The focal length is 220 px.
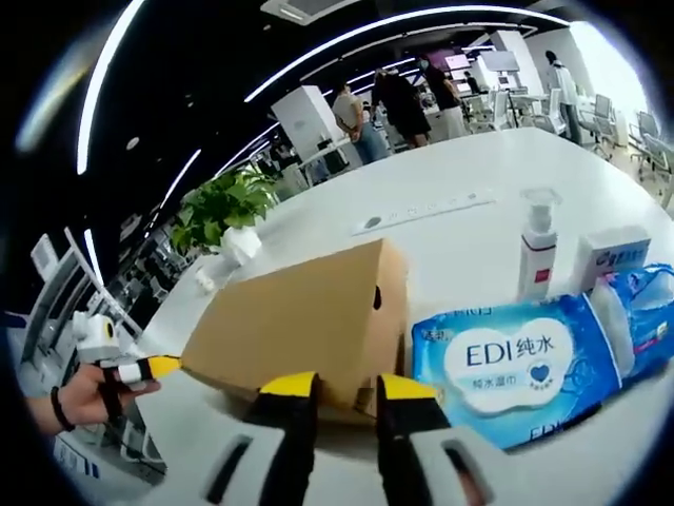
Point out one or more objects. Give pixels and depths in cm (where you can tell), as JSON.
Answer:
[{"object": "shoe box", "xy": [300, 322], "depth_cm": 15.5}, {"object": "small white carton", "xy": [611, 258]}, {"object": "pump bottle", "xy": [539, 253]}]

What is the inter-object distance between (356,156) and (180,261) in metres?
4.856

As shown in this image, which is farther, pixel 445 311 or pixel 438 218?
pixel 438 218

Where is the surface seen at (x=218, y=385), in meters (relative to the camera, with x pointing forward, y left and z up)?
(0.169, 0.125, -0.111)

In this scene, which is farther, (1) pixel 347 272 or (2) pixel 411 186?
(2) pixel 411 186

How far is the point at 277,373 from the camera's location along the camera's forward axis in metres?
0.131

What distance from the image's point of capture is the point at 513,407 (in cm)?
9.5

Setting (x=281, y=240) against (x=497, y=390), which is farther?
(x=281, y=240)

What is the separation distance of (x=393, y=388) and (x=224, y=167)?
21.698ft

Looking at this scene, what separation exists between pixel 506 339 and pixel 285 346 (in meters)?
0.165

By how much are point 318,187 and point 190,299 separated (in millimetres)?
799

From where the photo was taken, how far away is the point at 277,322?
16.7cm

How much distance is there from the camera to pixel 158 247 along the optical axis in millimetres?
4162

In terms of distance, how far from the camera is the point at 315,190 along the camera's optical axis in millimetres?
1020

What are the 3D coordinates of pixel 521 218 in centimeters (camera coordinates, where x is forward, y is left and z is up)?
(25.4, -26.6, 8.0)

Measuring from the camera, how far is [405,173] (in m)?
0.608

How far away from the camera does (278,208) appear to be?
1.121 metres

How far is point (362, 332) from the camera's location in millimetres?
125
